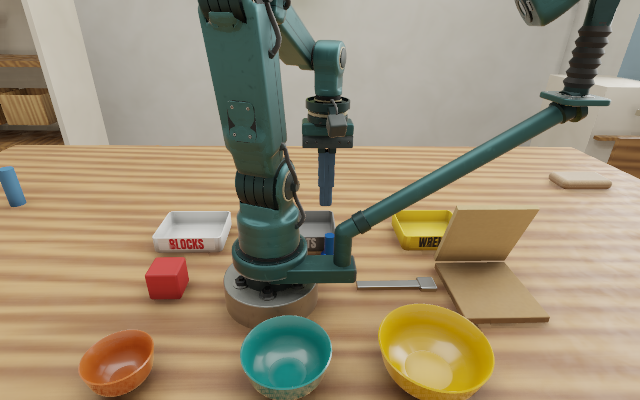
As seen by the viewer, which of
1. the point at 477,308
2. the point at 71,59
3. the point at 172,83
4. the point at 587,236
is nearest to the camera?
the point at 477,308

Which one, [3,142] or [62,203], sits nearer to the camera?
[62,203]

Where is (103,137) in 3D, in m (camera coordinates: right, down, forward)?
(-1.389, -0.401, 2.336)

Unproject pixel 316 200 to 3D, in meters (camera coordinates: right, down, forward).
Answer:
(-0.009, 0.001, 0.915)

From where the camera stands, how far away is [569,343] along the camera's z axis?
517 mm

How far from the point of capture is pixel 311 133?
1.863 feet

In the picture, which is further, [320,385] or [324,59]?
[324,59]

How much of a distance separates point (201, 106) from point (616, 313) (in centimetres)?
297.5

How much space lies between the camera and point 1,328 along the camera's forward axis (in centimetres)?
52.4

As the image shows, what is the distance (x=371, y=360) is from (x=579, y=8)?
11.181 ft

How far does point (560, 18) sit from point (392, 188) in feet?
9.271

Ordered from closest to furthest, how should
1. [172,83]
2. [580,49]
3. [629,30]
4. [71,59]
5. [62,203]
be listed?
[580,49] → [62,203] → [71,59] → [629,30] → [172,83]

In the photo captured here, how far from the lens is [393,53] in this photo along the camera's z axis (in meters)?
2.878

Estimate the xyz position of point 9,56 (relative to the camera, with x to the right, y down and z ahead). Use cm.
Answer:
(-171.6, -79.3, 201.2)

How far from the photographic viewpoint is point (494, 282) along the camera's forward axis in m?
0.615

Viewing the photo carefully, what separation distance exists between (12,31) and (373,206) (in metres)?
2.586

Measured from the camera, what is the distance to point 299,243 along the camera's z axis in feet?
1.814

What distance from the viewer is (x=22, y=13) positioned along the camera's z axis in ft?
6.656

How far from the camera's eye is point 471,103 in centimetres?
307.8

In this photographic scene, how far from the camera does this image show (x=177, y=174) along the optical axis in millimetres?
1052

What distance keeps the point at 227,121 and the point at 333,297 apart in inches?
12.95

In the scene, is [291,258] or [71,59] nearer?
[291,258]

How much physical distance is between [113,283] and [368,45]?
270.4 cm
